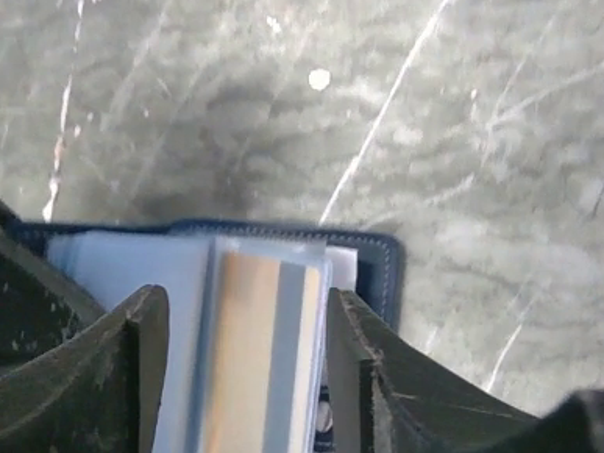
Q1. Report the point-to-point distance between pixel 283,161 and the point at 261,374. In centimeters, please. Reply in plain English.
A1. ~7.8 cm

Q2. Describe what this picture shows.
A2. Dark gripper fingers are at a dark navy holder with pale blue and tan flat pieces inside, resting on a grey marble-patterned surface with white veins.

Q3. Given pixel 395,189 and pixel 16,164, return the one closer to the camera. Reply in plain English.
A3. Pretty sure it's pixel 395,189.

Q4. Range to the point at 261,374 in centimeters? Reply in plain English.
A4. It's about 22.7 cm away.

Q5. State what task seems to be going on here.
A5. The gripper seems to be putting a flat, card-like item into a dark navy holder or taking it out.

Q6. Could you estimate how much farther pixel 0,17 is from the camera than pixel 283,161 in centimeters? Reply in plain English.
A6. Pixel 0,17 is farther by 5.6 cm.

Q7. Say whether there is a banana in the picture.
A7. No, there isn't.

